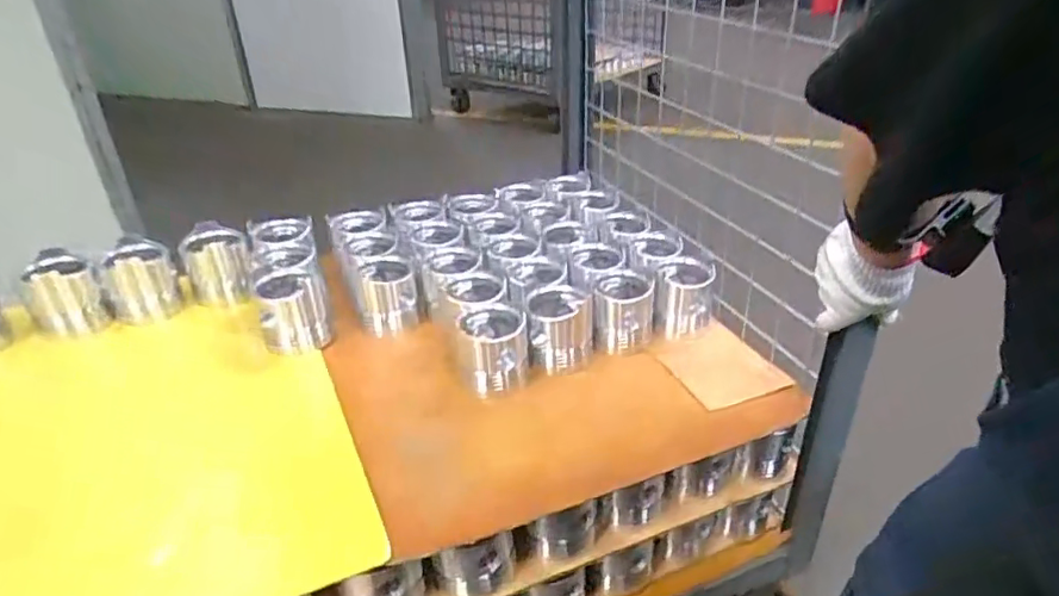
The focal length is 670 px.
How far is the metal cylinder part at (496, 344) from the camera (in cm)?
81.5
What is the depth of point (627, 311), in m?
0.86
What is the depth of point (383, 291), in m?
0.88
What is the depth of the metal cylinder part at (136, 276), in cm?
92.2
